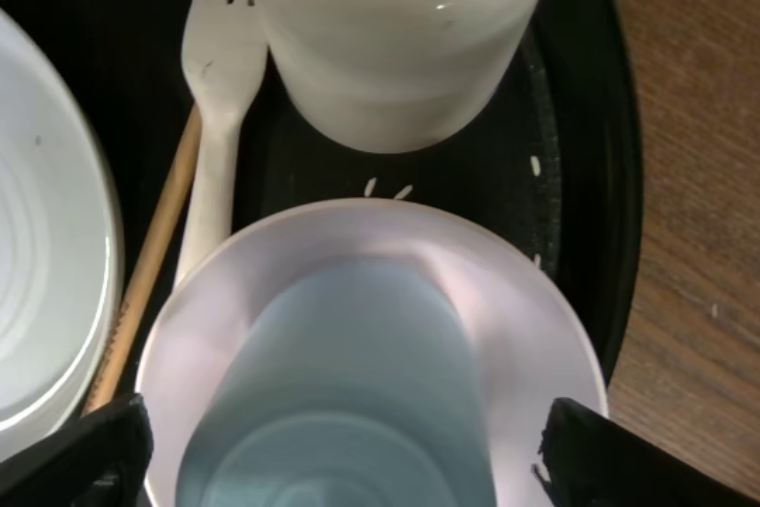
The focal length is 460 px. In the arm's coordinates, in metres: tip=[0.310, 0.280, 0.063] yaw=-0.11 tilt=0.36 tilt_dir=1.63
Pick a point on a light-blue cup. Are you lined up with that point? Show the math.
Light-blue cup: at (342, 427)
Going straight down, the gripper lands at: (345, 419)
Gap right in the picture ≈ 0.000 m
Gap up in the picture ≈ 0.007 m
Picture right, in the arm's axes = (cos(yaw), sin(yaw)) = (cos(-0.11), sin(-0.11)) = (0.994, -0.110)
Picture up, in the arm's axes = (-sin(yaw), cos(yaw)) = (0.110, 0.994)
Move = gap right · picture right + gap up · picture up = 0.000 · (0.994, -0.110) + 0.007 · (0.110, 0.994) = (0.001, 0.007) m
New position = tip + move = (0.310, 0.280) + (0.001, 0.007) = (0.311, 0.287) m
Distance to move = √(0.001² + 0.007²) = 0.007 m
Lined up (within 0.02 m)? 0.007 < 0.02, so yes
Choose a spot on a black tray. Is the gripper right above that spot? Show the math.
Black tray: at (565, 213)
Going straight down, the gripper lands at: (345, 419)
Gap right in the picture ≈ 0.068 m
Gap up in the picture ≈ 0.044 m
Picture right, in the arm's axes = (cos(yaw), sin(yaw)) = (cos(-0.11), sin(-0.11)) = (0.994, -0.110)
Picture up, in the arm's axes = (-sin(yaw), cos(yaw)) = (0.110, 0.994)
Move = gap right · picture right + gap up · picture up = 0.068 · (0.994, -0.110) + 0.044 · (0.110, 0.994) = (0.072, 0.036) m
New position = tip + move = (0.310, 0.280) + (0.072, 0.036) = (0.382, 0.316) m
Distance to move = √(0.072² + 0.036²) = 0.080 m
Lined up (within 0.02 m)? 0.080 ≥ 0.02, so no
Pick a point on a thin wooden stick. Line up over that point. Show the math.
Thin wooden stick: at (179, 178)
Going straight down, the gripper lands at: (345, 419)
Gap right in the picture ≈ -0.062 m
Gap up in the picture ≈ 0.055 m
Picture right, in the arm's axes = (cos(yaw), sin(yaw)) = (cos(-0.11), sin(-0.11)) = (0.994, -0.110)
Picture up, in the arm's axes = (-sin(yaw), cos(yaw)) = (0.110, 0.994)
Move = gap right · picture right + gap up · picture up = -0.062 · (0.994, -0.110) + 0.055 · (0.110, 0.994) = (-0.056, 0.061) m
New position = tip + move = (0.310, 0.280) + (-0.056, 0.061) = (0.254, 0.341) m
Distance to move = √((-0.056)² + 0.061²) = 0.083 m
Lined up before moving (within 0.02 m)? 0.083 ≥ 0.02, so no
